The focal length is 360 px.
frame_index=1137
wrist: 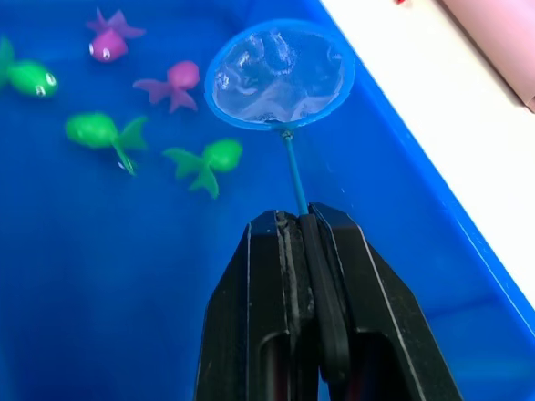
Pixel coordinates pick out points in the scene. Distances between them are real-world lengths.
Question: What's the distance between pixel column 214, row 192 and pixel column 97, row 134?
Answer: About 64 mm, straight-line.

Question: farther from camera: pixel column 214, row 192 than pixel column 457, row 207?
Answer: yes

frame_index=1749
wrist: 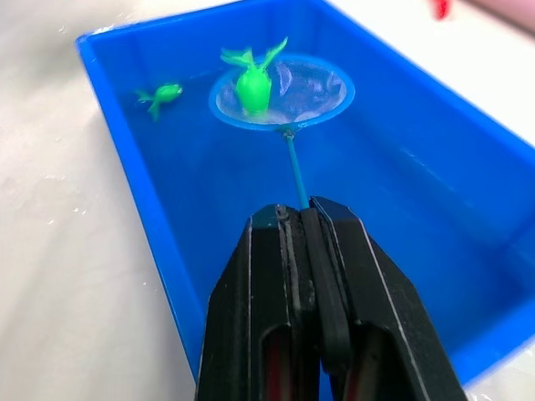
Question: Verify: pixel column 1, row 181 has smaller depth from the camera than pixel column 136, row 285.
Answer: no

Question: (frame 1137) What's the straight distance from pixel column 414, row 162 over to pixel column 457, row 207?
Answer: About 27 mm apart.

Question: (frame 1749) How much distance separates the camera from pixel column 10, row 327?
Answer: It's roughly 211 mm from the lens.

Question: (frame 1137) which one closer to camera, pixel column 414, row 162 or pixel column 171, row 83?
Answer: Pixel column 414, row 162.

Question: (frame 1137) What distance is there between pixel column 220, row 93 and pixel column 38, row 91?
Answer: It's about 92 mm.

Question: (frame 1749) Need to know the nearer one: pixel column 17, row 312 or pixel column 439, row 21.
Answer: Pixel column 17, row 312.

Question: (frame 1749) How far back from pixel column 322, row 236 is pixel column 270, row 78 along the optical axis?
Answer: Around 129 mm, I think.

